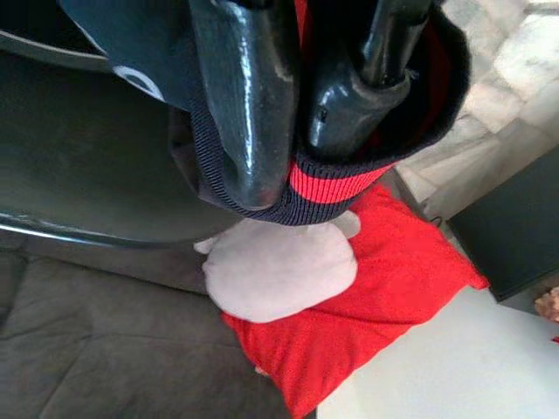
<question>Depth to pixel <276, 391>, please. Answer in m. A rough figure will do.</question>
<answer>Seen from the camera, pixel <276, 391> lies at a depth of 0.90 metres.</answer>
<question>Estimate the camera's range to pixel <113, 290>. Answer in m. A rough figure will do.</question>
<answer>From the lens, pixel <113, 290> is about 0.73 metres away.</answer>
<question>Estimate the distance between the camera and pixel <234, 295>. Answer in m. A rough figure will do.</question>
<answer>Pixel <234, 295> is at a depth of 0.61 metres.</answer>
